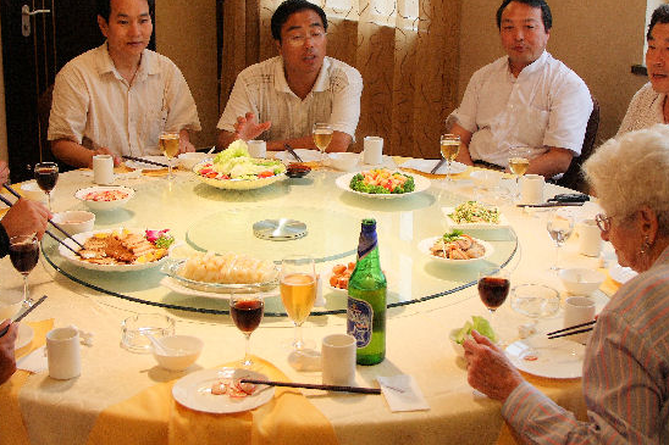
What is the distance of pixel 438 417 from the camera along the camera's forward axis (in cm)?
182

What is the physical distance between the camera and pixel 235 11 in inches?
243

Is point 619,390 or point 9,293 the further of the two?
point 9,293

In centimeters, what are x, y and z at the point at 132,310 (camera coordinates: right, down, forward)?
(-45, 19, 222)

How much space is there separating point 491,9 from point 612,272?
2.65m

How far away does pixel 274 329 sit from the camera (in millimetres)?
2126

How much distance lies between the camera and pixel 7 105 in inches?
240

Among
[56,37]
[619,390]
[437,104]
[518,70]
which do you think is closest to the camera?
[619,390]

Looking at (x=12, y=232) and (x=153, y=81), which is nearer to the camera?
(x=12, y=232)

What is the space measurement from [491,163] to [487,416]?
224 centimetres

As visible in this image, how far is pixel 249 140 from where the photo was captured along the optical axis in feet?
11.8

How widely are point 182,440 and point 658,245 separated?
90 centimetres

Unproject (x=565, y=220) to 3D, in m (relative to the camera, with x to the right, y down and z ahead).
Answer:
(0.57, -0.01, 2.50)

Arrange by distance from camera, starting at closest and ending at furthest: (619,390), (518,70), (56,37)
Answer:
(619,390) → (518,70) → (56,37)

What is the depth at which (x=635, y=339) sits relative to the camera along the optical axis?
1668mm

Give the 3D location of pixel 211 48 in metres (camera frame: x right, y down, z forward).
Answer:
(-0.82, -1.17, 6.61)

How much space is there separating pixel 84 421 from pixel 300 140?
2201 millimetres

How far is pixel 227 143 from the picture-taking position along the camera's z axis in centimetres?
396

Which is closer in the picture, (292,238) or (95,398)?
(95,398)

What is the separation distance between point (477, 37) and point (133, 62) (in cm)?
181

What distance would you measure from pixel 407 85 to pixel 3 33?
2.53 m

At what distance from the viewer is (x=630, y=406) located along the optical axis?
5.51 feet

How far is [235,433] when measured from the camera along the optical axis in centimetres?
178
